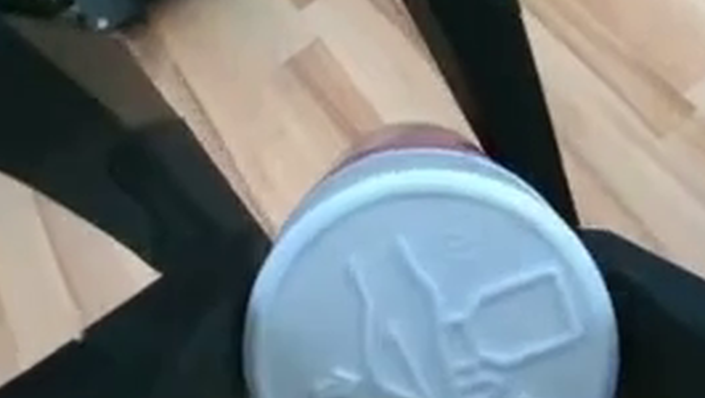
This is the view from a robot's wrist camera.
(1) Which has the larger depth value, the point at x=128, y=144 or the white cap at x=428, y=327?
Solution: point at x=128, y=144
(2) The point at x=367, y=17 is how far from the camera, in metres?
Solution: 0.581
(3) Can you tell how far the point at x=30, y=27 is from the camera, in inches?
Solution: 4.2
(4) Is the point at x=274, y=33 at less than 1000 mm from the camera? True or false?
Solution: True
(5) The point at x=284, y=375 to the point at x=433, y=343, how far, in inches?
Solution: 0.6
